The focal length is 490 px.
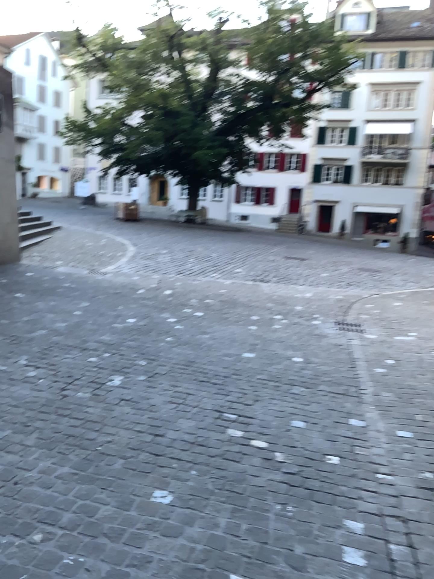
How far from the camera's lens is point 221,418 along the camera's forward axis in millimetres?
3209

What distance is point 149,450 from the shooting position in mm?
2699

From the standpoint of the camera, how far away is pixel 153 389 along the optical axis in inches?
142

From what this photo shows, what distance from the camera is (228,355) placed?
4508 mm

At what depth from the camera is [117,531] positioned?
2.02m

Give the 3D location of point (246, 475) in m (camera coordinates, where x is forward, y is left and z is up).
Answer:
(2.56, -0.16, -1.01)

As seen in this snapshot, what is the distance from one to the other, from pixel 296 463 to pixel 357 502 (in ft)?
1.33

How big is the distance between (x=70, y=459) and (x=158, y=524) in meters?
0.69

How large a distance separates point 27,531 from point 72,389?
1.52 m

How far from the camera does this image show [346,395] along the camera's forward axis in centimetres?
385

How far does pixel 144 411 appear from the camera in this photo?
10.5 ft

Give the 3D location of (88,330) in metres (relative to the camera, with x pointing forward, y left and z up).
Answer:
(4.85, 1.28, -0.47)

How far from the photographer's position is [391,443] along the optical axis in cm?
310

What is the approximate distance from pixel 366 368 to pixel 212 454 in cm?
234

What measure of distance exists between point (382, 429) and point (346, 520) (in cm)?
115

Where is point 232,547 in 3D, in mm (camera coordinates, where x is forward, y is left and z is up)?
(1974, -68, -1072)

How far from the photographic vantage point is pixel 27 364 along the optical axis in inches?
153
